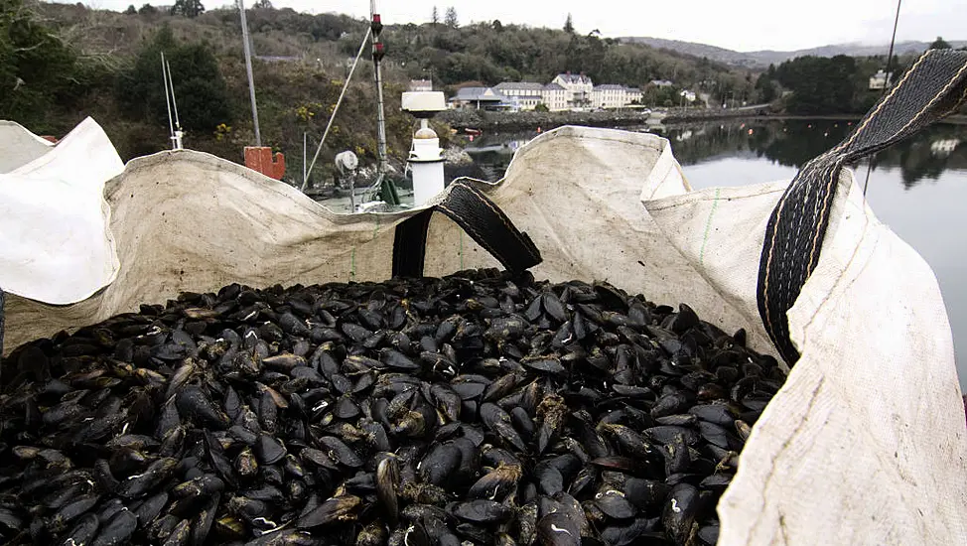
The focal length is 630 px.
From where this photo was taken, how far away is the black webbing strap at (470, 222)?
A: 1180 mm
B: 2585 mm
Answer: A
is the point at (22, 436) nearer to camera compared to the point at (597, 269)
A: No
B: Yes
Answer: B
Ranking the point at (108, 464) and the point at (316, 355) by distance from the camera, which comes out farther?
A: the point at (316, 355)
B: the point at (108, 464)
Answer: A
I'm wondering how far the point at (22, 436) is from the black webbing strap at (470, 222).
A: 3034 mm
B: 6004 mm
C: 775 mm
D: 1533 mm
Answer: C
